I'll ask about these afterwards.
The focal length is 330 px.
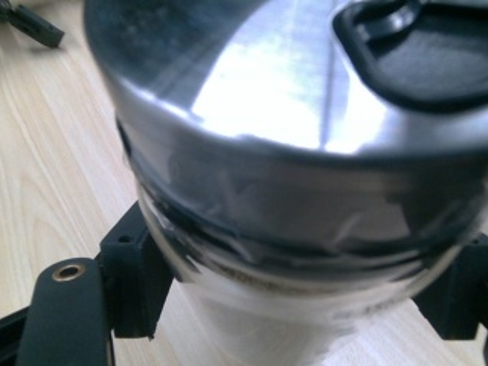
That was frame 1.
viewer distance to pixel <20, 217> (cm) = 21
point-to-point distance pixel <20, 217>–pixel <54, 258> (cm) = 4
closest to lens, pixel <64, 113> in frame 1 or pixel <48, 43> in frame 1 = pixel <64, 113> in frame 1
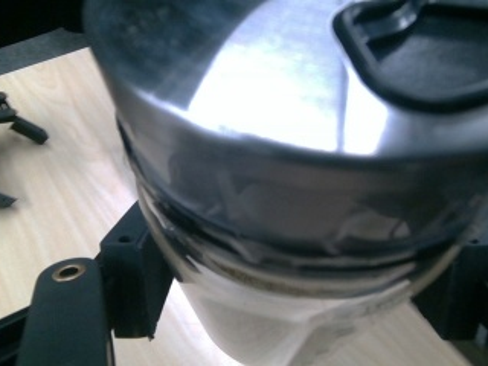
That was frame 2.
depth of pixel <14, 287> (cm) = 33
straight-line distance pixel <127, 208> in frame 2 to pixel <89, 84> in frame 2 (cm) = 23
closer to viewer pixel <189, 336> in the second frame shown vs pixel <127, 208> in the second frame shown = pixel <189, 336> in the second frame shown
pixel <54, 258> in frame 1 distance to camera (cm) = 20
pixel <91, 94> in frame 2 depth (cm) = 49
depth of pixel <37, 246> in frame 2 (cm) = 35
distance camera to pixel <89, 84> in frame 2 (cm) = 50
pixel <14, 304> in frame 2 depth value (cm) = 32
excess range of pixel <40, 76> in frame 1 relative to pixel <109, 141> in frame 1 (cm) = 5
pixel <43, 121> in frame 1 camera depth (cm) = 27
